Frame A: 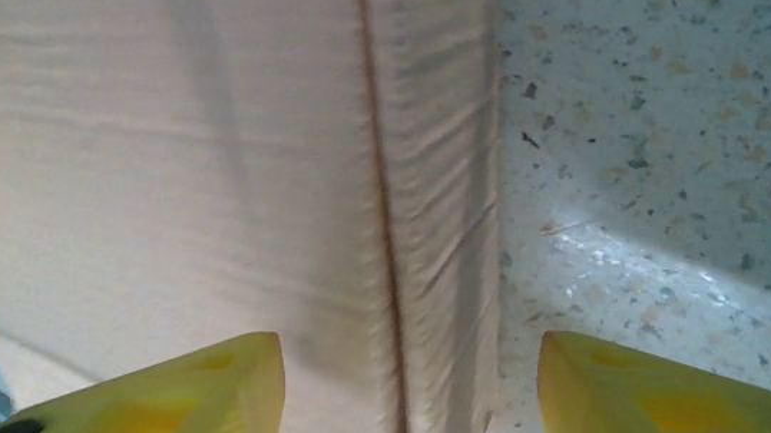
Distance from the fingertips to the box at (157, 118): 6.1 cm.
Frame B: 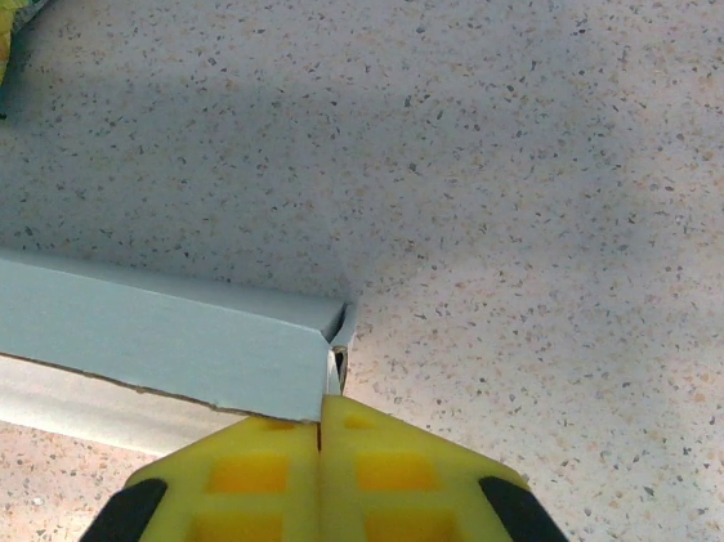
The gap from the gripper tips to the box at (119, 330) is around 4.3 cm.
